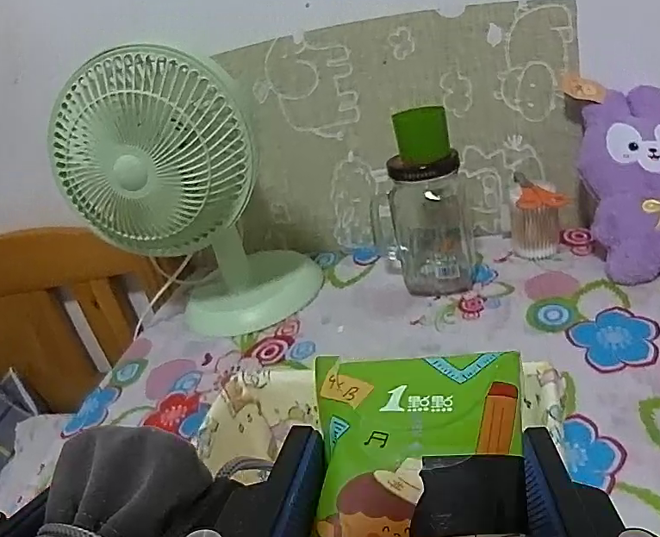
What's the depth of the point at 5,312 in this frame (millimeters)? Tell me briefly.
The estimated depth of the point at 5,312 from the camera is 898 mm.
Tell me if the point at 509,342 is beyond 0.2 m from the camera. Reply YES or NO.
YES
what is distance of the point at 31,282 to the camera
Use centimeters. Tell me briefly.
The point at 31,282 lies at roughly 83.9 cm from the camera.
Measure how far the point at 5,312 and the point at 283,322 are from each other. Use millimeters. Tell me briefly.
Between the point at 5,312 and the point at 283,322, the distance is 676 mm.
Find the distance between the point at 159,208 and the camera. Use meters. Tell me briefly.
The point at 159,208 is at a depth of 0.473 m.
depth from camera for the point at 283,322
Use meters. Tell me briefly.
The camera is separated from the point at 283,322 by 0.572 m.
